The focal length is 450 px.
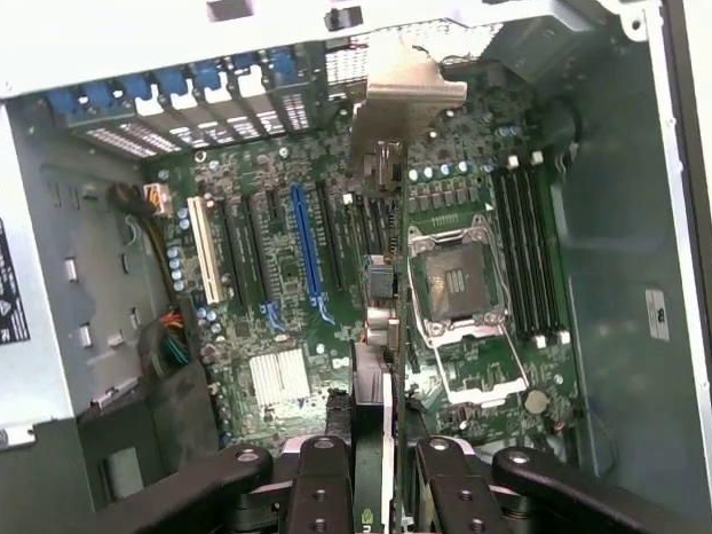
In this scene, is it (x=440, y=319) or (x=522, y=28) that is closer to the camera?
(x=522, y=28)

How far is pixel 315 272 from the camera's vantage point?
0.365 metres

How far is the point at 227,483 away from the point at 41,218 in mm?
213

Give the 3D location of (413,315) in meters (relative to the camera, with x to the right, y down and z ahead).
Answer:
(0.048, 0.041, 0.378)

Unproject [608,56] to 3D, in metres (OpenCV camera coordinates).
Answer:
(0.149, -0.124, 0.265)

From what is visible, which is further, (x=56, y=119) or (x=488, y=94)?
(x=488, y=94)

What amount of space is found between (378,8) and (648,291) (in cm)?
22.3

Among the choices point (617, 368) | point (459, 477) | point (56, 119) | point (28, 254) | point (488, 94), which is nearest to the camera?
point (459, 477)

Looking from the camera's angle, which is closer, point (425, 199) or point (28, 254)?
point (28, 254)

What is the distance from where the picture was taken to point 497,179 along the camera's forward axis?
14.66 inches

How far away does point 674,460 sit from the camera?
0.268 metres

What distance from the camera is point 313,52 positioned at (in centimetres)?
26.7

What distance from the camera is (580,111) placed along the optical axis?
12.26 inches

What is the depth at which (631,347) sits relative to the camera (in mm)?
302

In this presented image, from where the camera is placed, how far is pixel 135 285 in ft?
1.064

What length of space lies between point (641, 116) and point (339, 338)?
10.13 inches

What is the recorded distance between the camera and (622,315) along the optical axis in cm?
30.7

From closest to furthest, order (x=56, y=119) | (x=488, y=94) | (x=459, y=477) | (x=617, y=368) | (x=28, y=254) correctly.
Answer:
(x=459, y=477) → (x=28, y=254) → (x=56, y=119) → (x=617, y=368) → (x=488, y=94)

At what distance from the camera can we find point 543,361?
0.383m

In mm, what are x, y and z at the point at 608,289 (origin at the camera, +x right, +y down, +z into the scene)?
(178, 16, 318)

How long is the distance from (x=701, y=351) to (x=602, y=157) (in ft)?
0.432

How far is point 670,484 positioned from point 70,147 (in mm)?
423

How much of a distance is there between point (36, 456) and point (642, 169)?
361 mm
